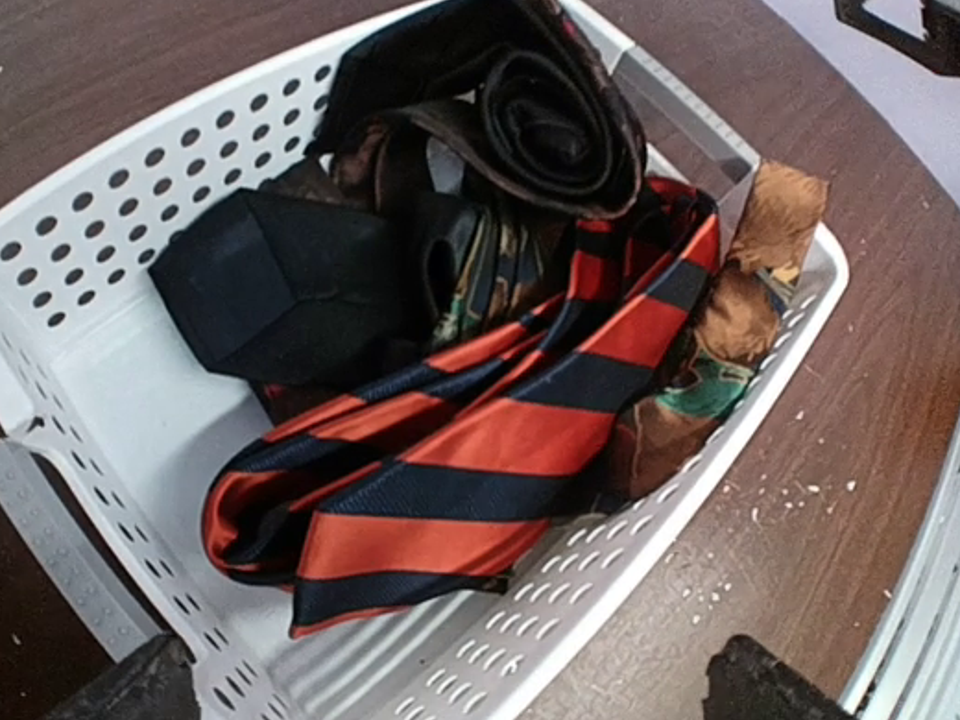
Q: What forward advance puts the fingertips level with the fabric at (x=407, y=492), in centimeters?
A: 8.1
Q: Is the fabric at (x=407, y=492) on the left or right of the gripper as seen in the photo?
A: left
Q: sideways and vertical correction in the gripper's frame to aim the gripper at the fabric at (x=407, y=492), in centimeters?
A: 1.3 left, then 2.0 down
